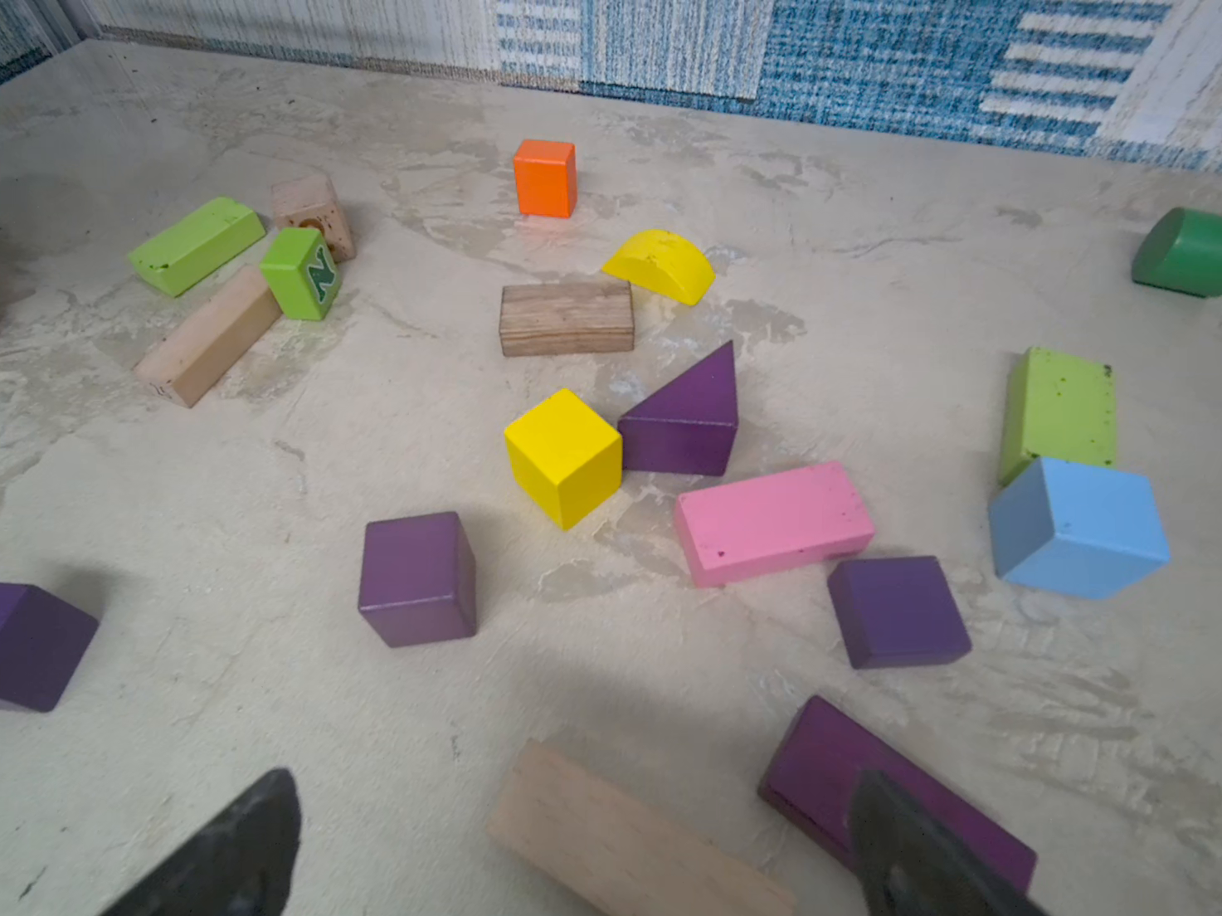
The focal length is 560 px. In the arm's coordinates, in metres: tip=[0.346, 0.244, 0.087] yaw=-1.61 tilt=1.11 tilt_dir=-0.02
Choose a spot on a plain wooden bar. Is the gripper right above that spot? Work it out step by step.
Plain wooden bar: at (643, 864)
Where the gripper would land: (590, 857)
Gap right in the picture ≈ 0.013 m
Gap up in the picture ≈ 0.000 m
Picture right, in the arm's axes = (cos(yaw), sin(yaw)) = (cos(-1.61), sin(-1.61)) = (-0.039, -0.999)
Picture up, in the arm's axes = (-sin(yaw), cos(yaw)) = (0.999, -0.039)
Move = gap right * picture right + gap up * picture up = 0.013 * (-0.039, -0.999) + 0.000 * (0.999, -0.039) = (-0.001, -0.013) m
Goal = tip + move = (0.346, 0.244) + (-0.001, -0.013) = (0.345, 0.231) m
Distance to move = sqrt((-0.001)^2 + (-0.013)^2) = 0.013 m
Lined up (within 0.02 m)? 0.013 < 0.02, so yes
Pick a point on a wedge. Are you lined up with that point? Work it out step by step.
Wedge: at (689, 417)
Where the gripper would land: (590, 857)
Gap right in the picture ≈ 0.036 m
Gap up in the picture ≈ 0.122 m
Picture right, in the arm's axes = (cos(yaw), sin(yaw)) = (cos(-1.61), sin(-1.61)) = (-0.039, -0.999)
Picture up, in the arm's axes = (-sin(yaw), cos(yaw)) = (0.999, -0.039)
Move = gap right * picture right + gap up * picture up = 0.036 * (-0.039, -0.999) + 0.122 * (0.999, -0.039) = (0.120, -0.041) m
Goal = tip + move = (0.346, 0.244) + (0.120, -0.041) = (0.466, 0.203) m
Distance to move = sqrt(0.120^2 + (-0.041)^2) = 0.127 m
Lined up (within 0.02 m)? 0.127 >= 0.02, so no
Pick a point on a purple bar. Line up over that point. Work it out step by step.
Purple bar: at (823, 757)
Where the gripper would land: (590, 857)
Gap right in the picture ≈ 0.063 m
Gap up in the picture ≈ 0.022 m
Picture right, in the arm's axes = (cos(yaw), sin(yaw)) = (cos(-1.61), sin(-1.61)) = (-0.039, -0.999)
Picture up, in the arm's axes = (-sin(yaw), cos(yaw)) = (0.999, -0.039)
Move = gap right * picture right + gap up * picture up = 0.063 * (-0.039, -0.999) + 0.022 * (0.999, -0.039) = (0.020, -0.064) m
Goal = tip + move = (0.346, 0.244) + (0.020, -0.064) = (0.366, 0.180) m
Distance to move = sqrt(0.020^2 + (-0.064)^2) = 0.067 m
Lined up before moving (within 0.02 m)? 0.067 >= 0.02, so no
